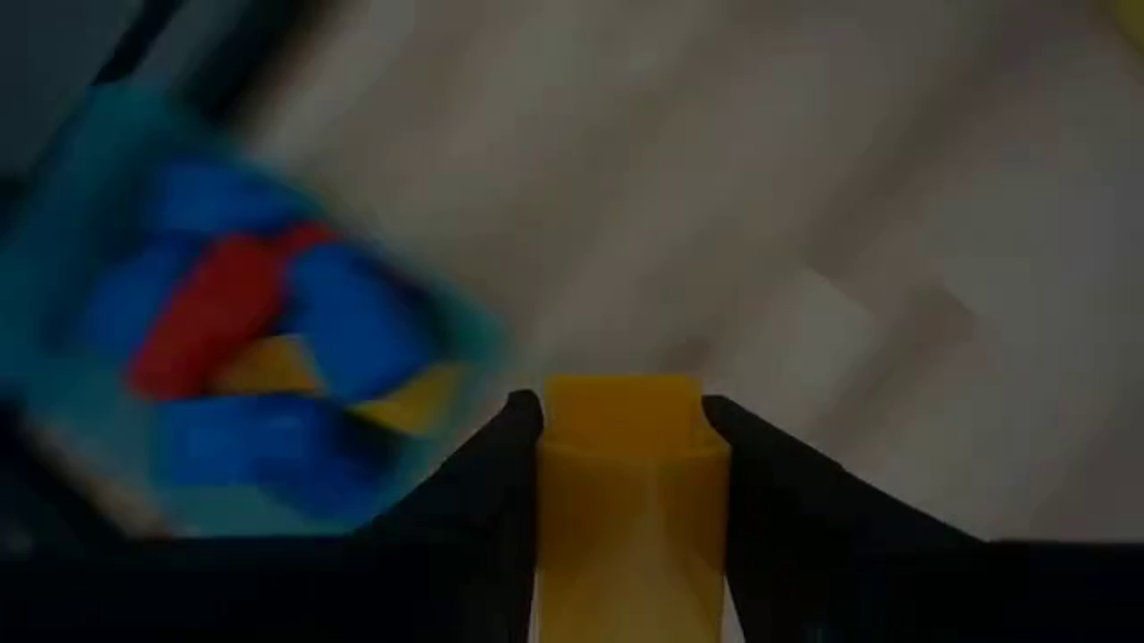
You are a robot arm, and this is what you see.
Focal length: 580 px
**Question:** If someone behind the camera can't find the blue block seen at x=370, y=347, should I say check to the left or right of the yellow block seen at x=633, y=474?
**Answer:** left

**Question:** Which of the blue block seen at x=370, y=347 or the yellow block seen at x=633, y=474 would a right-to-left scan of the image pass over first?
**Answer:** the yellow block

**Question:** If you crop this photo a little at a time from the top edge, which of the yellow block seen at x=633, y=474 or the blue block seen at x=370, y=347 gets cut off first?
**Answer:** the blue block

